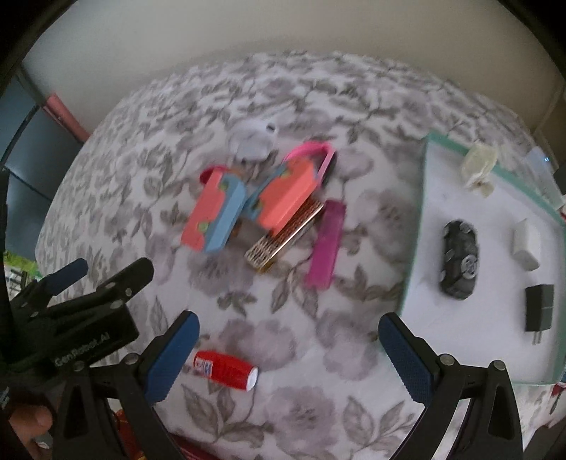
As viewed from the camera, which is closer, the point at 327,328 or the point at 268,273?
the point at 327,328

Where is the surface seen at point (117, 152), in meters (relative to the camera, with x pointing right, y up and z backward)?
(-0.369, 0.212, -0.333)

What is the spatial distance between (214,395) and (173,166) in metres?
0.291

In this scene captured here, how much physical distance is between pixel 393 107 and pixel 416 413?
366mm

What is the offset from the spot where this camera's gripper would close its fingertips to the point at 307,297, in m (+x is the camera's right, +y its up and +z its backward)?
(0.017, -0.004, -0.050)

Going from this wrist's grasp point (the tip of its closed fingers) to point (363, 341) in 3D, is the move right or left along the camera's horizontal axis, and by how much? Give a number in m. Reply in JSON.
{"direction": "right", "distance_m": 0.061}

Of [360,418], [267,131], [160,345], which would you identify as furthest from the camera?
[267,131]

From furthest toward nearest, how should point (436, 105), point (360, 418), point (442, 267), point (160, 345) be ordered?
1. point (436, 105)
2. point (442, 267)
3. point (360, 418)
4. point (160, 345)

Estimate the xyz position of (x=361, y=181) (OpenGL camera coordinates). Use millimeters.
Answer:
(76, 69, -206)

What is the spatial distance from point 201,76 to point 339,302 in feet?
1.863

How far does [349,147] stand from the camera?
22.3cm

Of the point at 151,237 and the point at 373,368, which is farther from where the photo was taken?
the point at 151,237

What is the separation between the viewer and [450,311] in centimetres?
14.9

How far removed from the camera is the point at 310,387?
0.154 meters

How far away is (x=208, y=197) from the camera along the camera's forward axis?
0.173m

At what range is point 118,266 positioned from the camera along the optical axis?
228 millimetres

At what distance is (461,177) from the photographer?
7.27 inches

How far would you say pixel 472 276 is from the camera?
0.128 m

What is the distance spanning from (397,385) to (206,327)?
0.587ft

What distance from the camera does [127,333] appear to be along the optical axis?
8.3 centimetres

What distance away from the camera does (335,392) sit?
148mm

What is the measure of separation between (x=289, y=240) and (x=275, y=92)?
0.862 ft

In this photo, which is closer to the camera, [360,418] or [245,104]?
[360,418]

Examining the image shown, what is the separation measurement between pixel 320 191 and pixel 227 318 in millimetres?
151

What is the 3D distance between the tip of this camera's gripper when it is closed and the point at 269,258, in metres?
0.062

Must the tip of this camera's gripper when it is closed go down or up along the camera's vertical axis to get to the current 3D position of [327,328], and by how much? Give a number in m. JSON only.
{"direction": "down", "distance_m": 0.028}

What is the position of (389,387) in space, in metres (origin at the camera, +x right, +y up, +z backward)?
(0.086, -0.116, -0.141)
